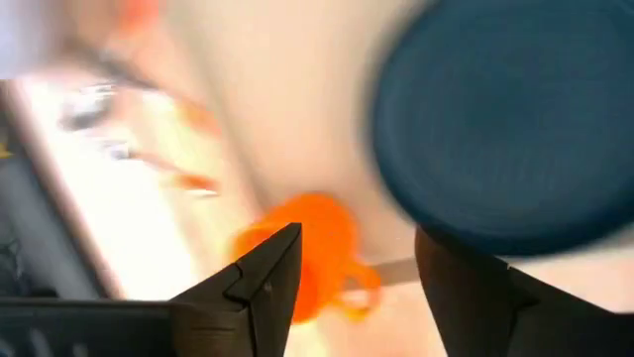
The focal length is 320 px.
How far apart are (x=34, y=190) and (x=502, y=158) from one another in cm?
61.9

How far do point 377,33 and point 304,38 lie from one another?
0.214 ft

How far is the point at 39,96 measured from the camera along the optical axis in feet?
1.461

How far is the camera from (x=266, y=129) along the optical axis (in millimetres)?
321

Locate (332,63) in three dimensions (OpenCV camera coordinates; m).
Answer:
(0.011, -0.103, 0.280)

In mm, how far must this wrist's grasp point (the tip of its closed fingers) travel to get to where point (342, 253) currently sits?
162

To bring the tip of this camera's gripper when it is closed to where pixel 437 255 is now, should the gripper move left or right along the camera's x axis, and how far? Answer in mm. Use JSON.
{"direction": "right", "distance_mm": 22}

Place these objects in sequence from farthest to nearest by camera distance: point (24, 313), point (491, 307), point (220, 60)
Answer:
point (220, 60) > point (491, 307) > point (24, 313)

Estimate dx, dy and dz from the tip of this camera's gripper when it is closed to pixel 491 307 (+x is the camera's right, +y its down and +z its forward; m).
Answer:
(0.025, 0.007, -0.044)

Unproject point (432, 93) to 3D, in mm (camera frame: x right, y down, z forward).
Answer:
(90, -70, 254)

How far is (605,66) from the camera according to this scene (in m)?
0.209

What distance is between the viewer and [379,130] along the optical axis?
27.8cm

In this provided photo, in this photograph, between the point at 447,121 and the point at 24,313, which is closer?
the point at 24,313

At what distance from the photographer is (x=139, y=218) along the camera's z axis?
1.426 feet

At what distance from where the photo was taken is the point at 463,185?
0.263m

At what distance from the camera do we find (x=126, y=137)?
40.2 cm

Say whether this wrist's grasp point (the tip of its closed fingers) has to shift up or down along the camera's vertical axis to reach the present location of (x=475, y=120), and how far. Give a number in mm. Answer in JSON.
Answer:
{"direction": "up", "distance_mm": 67}

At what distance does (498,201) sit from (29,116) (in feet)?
2.025

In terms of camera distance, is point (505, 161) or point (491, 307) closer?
point (491, 307)

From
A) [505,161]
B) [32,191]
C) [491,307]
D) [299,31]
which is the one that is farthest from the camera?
[32,191]

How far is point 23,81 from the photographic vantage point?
1.472ft

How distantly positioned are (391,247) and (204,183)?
0.222 meters

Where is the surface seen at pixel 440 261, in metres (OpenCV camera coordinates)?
(0.032, 0.021, 0.086)

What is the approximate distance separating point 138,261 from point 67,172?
168mm

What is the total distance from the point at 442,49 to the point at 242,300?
0.242m

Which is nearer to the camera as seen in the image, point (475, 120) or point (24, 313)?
point (24, 313)

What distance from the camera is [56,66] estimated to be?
41.5cm
